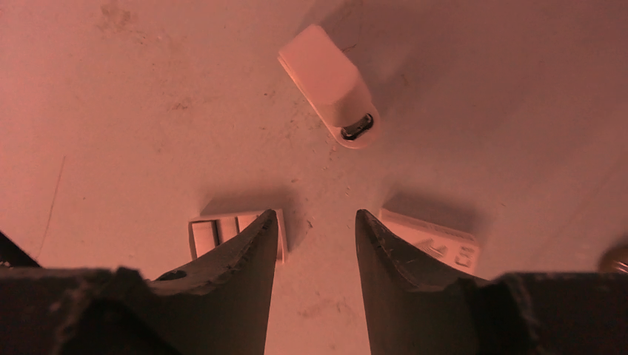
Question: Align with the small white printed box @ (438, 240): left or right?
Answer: right

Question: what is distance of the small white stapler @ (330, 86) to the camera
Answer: 123 millimeters

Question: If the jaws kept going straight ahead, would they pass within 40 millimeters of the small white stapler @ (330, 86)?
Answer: no

